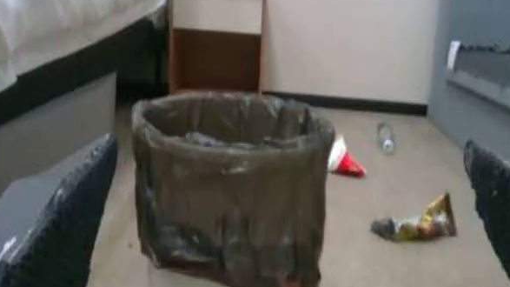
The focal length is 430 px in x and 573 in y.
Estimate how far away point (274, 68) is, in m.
1.962
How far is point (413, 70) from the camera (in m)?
1.933
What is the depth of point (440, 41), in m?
1.821
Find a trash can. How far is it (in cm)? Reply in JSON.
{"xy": [230, 164], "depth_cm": 41.9}
